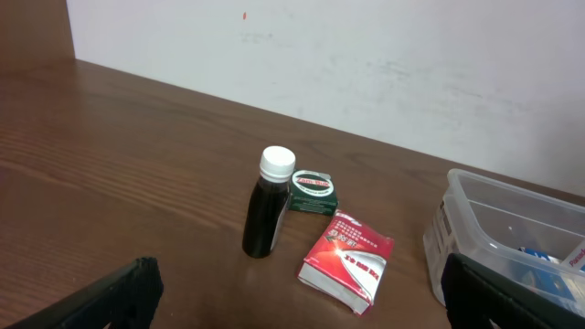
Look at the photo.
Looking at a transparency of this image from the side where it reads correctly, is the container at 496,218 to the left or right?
Right.
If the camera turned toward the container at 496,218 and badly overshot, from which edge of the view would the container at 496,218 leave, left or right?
Left.
